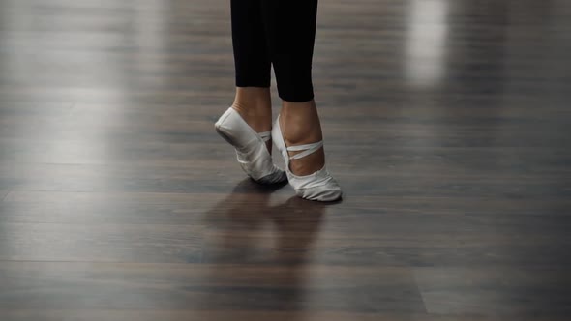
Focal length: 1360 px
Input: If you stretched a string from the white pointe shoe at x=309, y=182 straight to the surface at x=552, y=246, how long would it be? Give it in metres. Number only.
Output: 0.524
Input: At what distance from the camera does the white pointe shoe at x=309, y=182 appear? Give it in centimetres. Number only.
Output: 287.3
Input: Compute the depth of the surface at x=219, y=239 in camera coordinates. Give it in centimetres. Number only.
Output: 268.5
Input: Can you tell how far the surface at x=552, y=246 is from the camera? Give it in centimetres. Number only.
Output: 269.3
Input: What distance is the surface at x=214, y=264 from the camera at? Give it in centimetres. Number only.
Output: 257.8
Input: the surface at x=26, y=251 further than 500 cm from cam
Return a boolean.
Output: False
